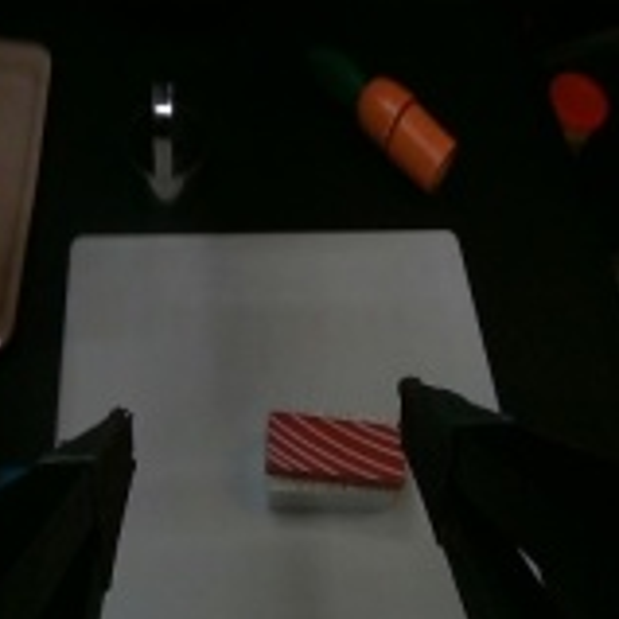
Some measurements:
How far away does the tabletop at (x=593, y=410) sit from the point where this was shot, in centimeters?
Approximately 41.8 centimetres
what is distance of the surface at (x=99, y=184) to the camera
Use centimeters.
Approximately 43.5 centimetres
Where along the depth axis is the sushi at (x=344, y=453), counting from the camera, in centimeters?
Approximately 33.8 centimetres
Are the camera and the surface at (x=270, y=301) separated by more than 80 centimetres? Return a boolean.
False
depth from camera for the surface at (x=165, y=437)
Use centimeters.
Approximately 36.5 centimetres
